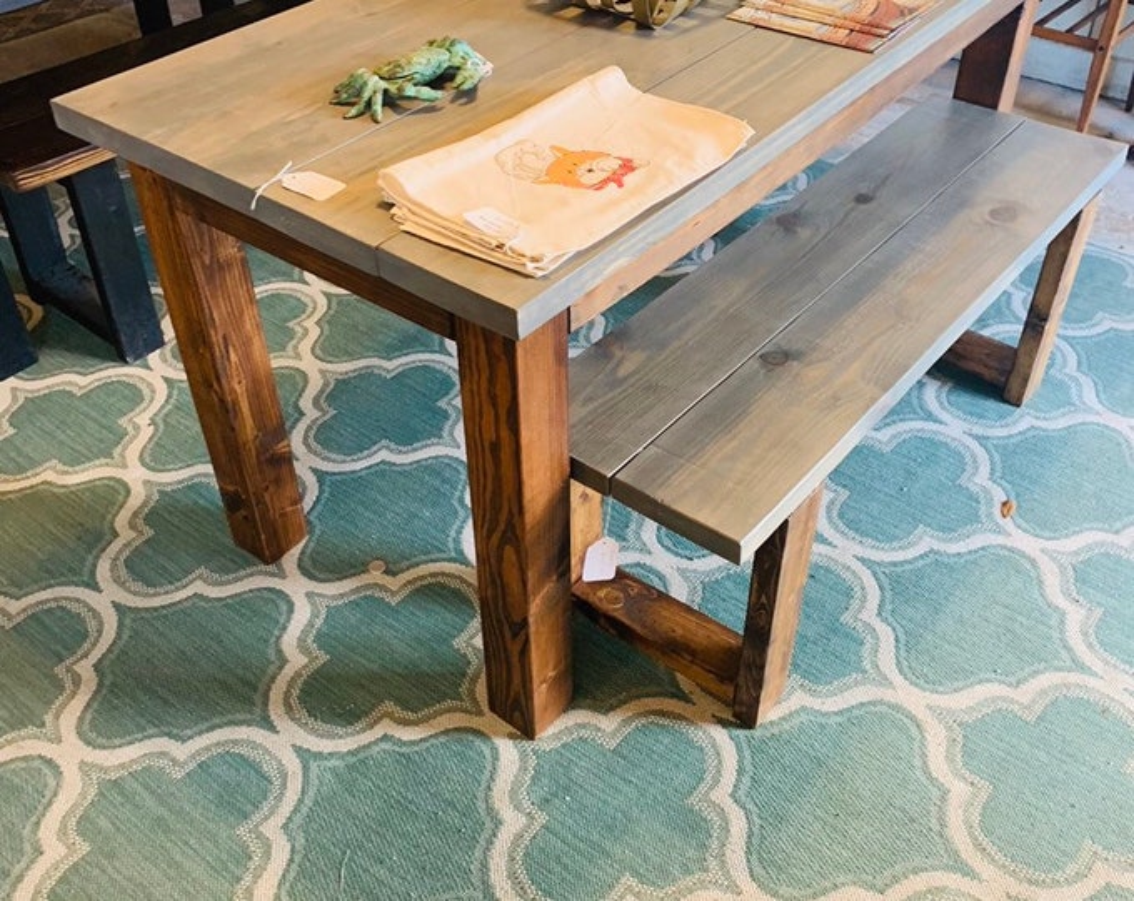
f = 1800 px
the wooden table leg near (x=521, y=516) camera depth	2.38 m.
the folded cream fabric near (x=559, y=174) distance from viewpoint	2.28 m.
real distance the wooden table leg near (x=521, y=516) to the spot at pixel (x=599, y=766)	0.47 m.
